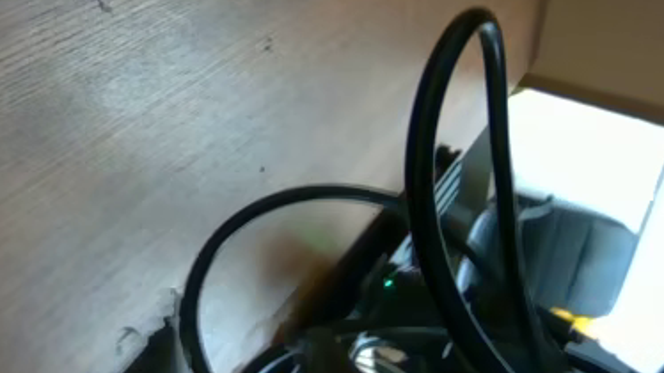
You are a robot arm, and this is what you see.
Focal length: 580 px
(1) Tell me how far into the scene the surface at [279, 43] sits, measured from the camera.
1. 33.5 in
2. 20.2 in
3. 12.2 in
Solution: 3.
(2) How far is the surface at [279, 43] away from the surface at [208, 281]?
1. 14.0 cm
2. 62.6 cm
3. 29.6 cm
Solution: 1.
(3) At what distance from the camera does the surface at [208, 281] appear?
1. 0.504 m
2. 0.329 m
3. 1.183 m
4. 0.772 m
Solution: 2.
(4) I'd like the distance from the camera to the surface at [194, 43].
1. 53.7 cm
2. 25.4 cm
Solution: 2.
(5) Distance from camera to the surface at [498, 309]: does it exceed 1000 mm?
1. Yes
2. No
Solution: 2.
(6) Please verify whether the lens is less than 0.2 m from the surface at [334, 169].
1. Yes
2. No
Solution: 2.
